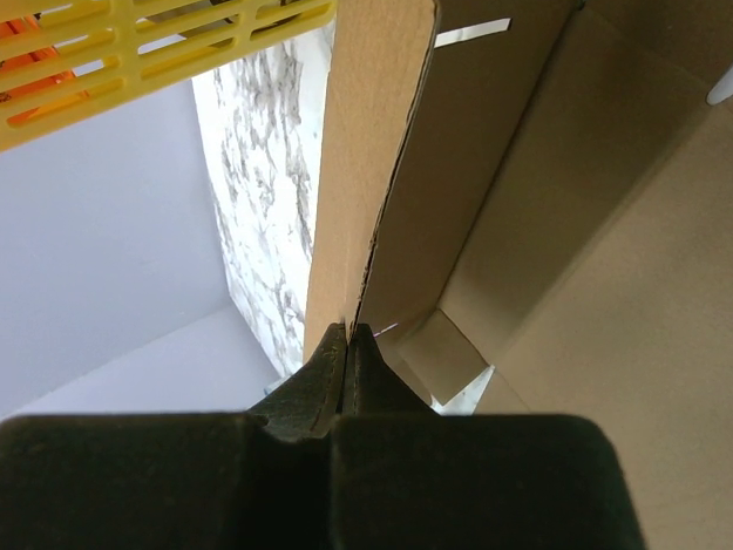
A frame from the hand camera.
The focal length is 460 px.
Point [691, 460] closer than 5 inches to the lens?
No.
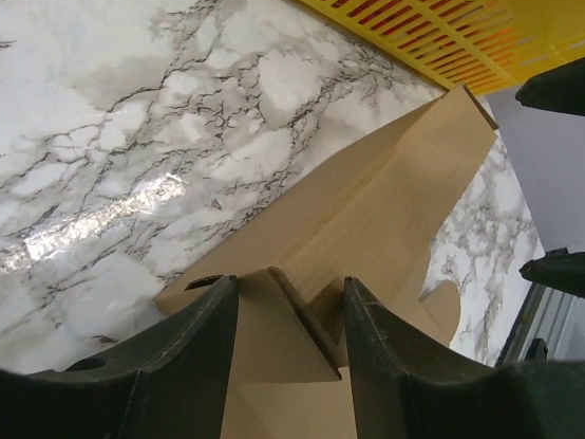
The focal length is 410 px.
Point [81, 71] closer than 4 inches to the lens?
No.
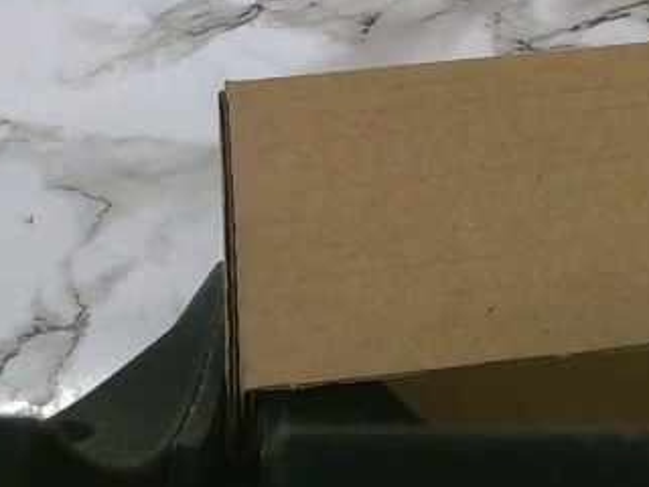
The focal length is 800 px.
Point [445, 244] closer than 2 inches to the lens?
No.
